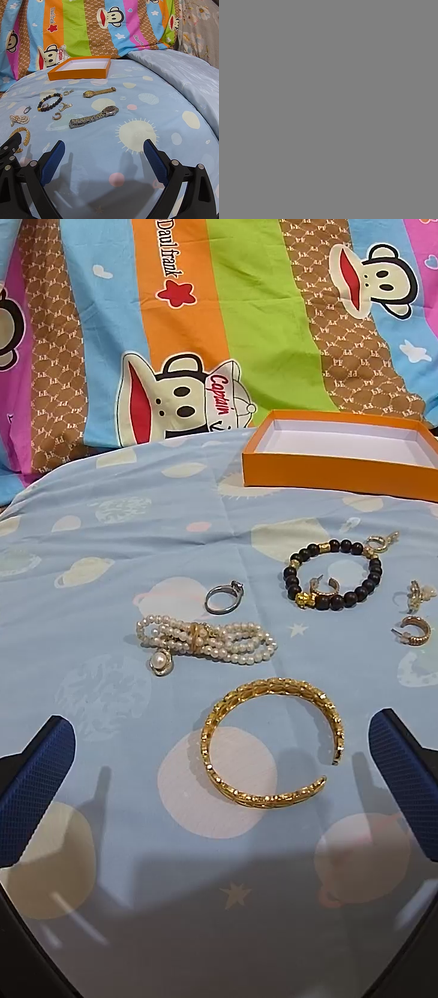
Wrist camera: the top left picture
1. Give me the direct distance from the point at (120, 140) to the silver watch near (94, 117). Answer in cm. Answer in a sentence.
The distance is about 6.2 cm.
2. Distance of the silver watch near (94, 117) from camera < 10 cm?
no
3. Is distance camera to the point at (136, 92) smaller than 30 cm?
yes
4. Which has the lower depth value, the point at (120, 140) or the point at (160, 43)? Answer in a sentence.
The point at (120, 140) is closer to the camera.
